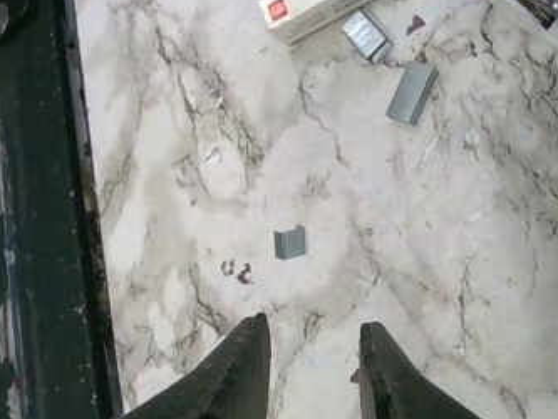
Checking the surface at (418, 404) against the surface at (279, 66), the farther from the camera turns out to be the surface at (279, 66).
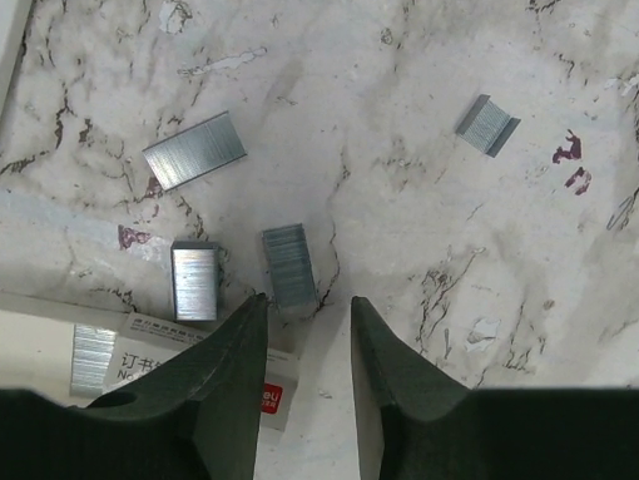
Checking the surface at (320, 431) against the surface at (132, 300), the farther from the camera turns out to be the surface at (320, 431).
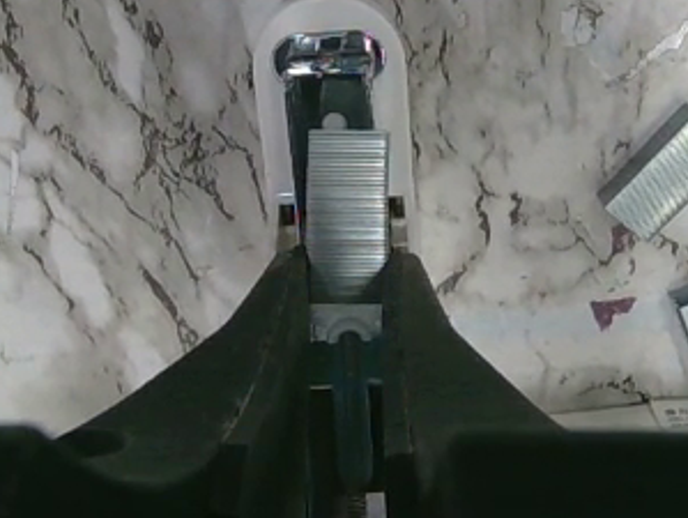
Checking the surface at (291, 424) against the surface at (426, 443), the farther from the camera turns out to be the surface at (291, 424).
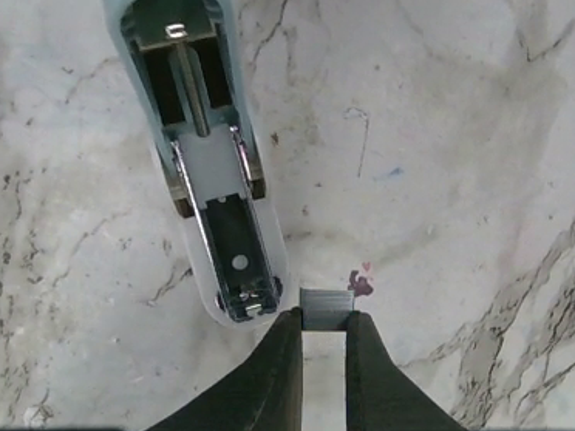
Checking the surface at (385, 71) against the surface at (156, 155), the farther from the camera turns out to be the surface at (385, 71).
